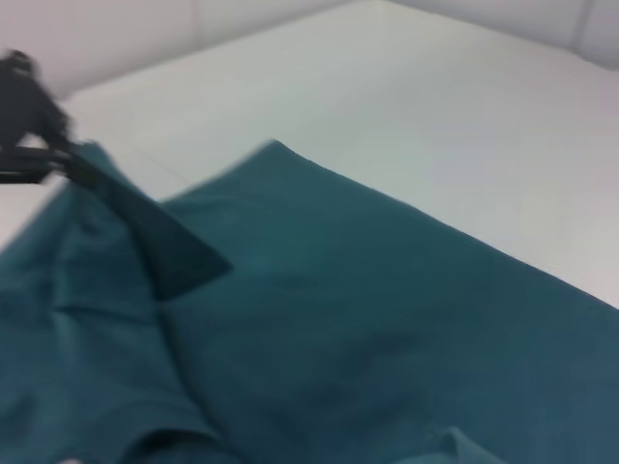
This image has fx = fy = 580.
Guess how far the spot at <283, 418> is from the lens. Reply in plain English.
0.362 m or so.
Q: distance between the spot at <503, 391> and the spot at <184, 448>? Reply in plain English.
I get 0.200 m.
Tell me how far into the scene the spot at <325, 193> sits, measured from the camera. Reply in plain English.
0.554 m from the camera.
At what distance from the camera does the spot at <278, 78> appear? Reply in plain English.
Roughly 0.768 m.
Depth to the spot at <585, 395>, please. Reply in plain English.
Its depth is about 0.374 m.
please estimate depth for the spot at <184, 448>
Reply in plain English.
Looks like 0.329 m.
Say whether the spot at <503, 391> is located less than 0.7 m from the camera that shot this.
Yes
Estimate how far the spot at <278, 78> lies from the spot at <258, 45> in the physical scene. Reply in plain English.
Straight line: 0.121 m.
